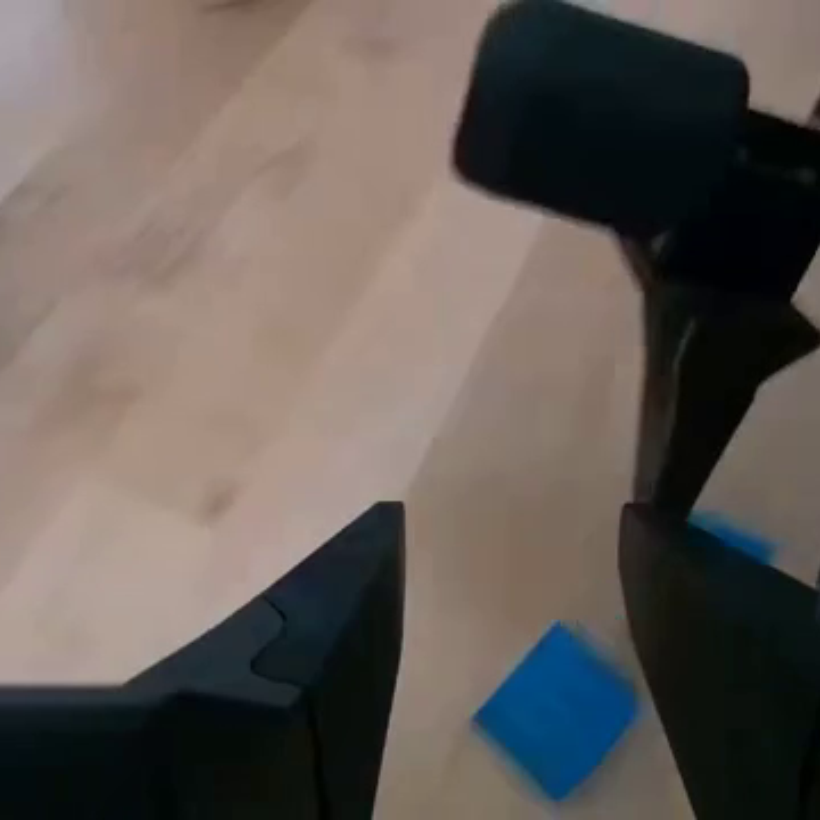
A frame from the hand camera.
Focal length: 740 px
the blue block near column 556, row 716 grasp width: 2.9 centimetres.
